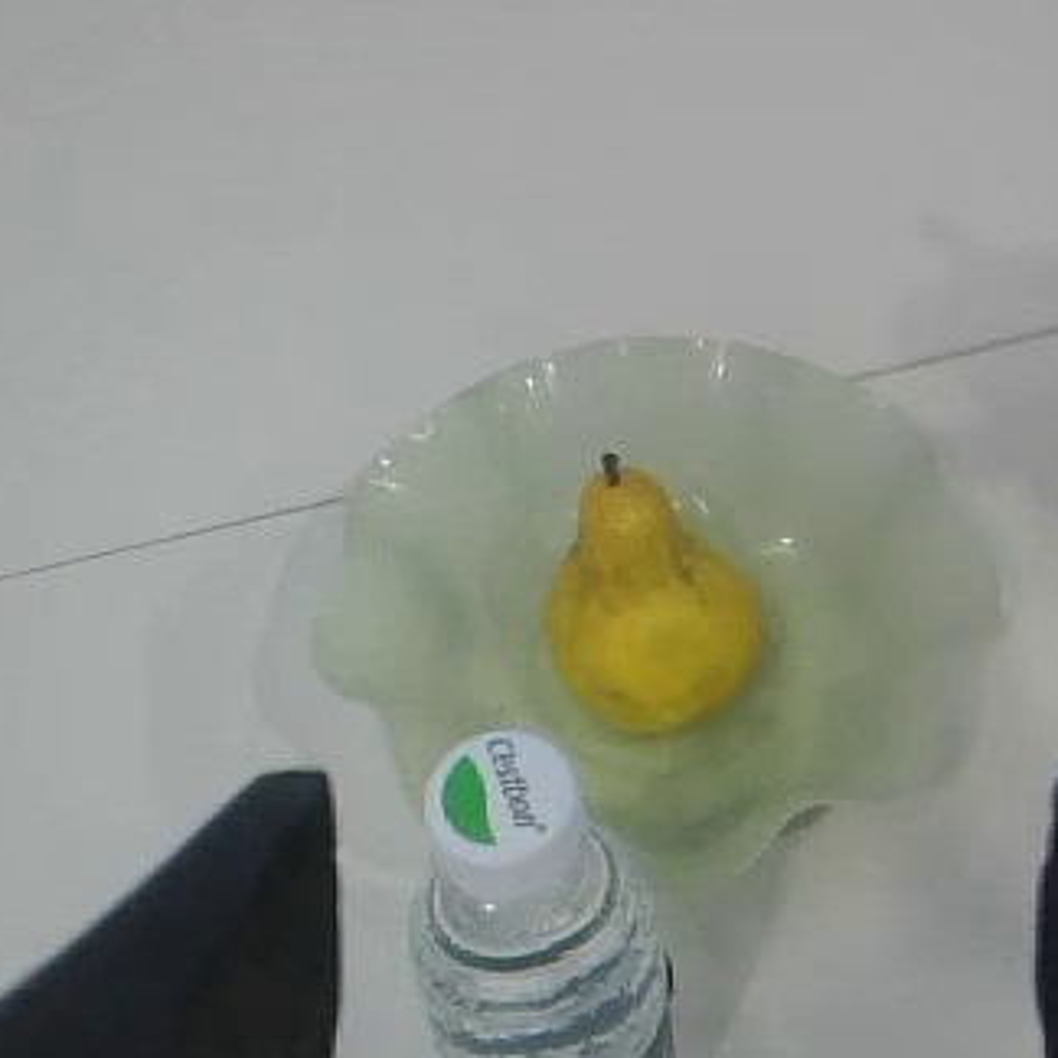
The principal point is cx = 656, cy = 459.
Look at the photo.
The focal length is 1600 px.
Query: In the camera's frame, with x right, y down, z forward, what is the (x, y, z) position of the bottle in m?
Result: (-0.025, 0.110, 0.345)
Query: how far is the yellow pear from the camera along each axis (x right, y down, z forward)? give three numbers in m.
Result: (-0.002, 0.050, 0.498)
